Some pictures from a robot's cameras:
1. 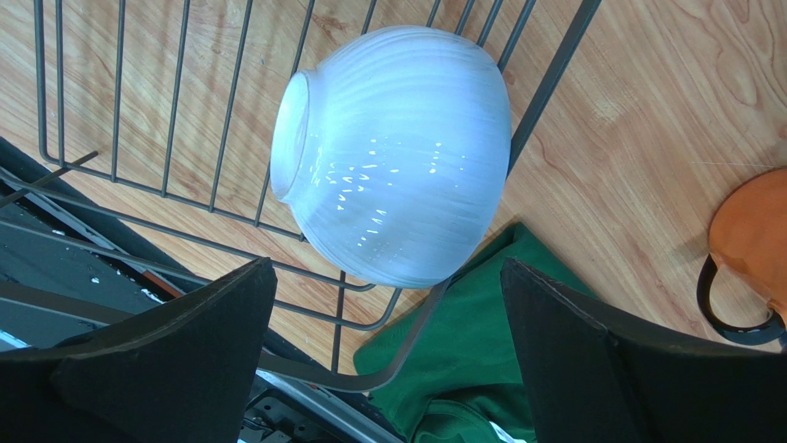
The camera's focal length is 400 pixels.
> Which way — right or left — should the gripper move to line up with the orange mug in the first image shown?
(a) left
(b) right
b
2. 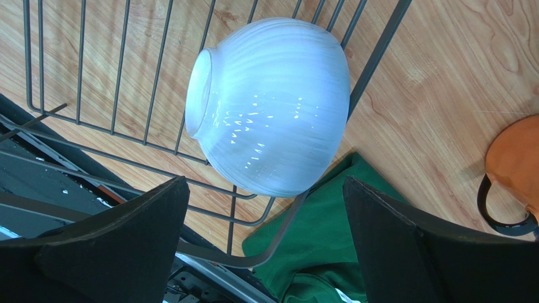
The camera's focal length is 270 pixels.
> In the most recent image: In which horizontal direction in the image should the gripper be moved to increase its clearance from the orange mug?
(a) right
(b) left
b
